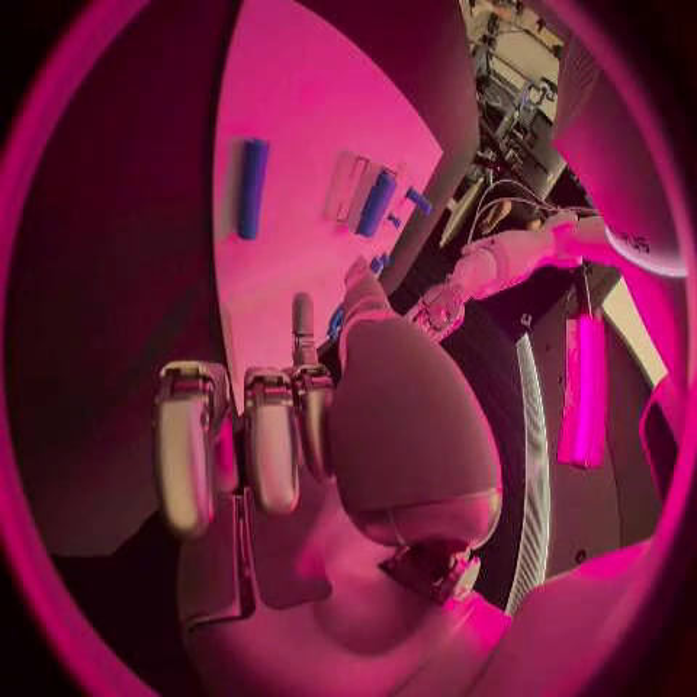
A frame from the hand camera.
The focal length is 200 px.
Q: Is the spot at pixel 298,270 less than 30 cm out from the lens?
A: Yes B: No
A: A
Q: What distance is there between the spot at pixel 273,276 and the spot at pixel 298,270?
A: 15 cm B: 3 cm C: 7 cm
A: B
Q: Which lies at the greater depth: the spot at pixel 190,182 or the spot at pixel 262,292?
A: the spot at pixel 190,182 B: the spot at pixel 262,292
A: B
